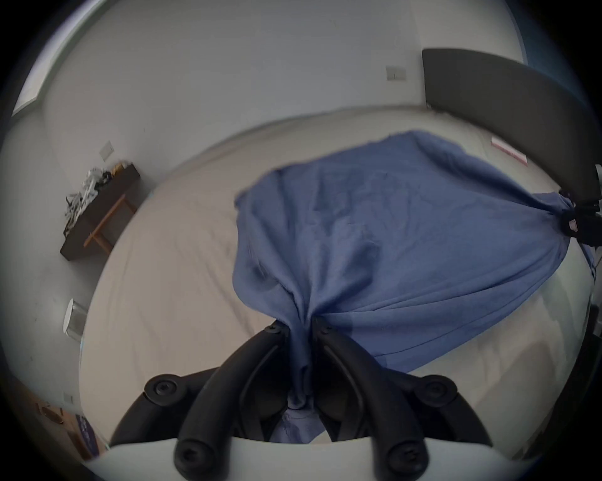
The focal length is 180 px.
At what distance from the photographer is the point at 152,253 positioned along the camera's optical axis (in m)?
0.363

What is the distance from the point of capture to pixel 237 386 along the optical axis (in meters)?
0.045

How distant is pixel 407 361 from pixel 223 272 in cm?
27.1

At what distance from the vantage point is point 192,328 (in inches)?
8.15

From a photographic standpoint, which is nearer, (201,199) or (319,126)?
(201,199)

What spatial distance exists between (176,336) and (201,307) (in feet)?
0.219

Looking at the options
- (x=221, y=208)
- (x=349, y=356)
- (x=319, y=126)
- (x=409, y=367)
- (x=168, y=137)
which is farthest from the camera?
(x=168, y=137)

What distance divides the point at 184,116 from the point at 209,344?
1262 millimetres

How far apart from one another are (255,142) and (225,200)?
1.607 ft

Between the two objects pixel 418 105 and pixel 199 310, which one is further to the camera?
pixel 418 105

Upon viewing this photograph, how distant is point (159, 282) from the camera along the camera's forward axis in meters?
0.285

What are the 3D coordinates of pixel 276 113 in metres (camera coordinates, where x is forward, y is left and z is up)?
(0.916, 0.157, 0.795)

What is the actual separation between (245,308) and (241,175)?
421 mm

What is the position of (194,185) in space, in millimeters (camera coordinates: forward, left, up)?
(579, 404, 211)

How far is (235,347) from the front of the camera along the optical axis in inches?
7.13

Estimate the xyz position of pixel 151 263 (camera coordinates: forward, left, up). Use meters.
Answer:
(0.336, 0.371, -0.055)

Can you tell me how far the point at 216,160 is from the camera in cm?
73.2

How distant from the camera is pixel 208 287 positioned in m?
0.251

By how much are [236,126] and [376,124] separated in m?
0.829

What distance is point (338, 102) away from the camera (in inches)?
35.71

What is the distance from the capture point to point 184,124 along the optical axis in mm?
818

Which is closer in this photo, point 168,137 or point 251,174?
point 251,174

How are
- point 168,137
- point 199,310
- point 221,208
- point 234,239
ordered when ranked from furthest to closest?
point 168,137
point 221,208
point 234,239
point 199,310
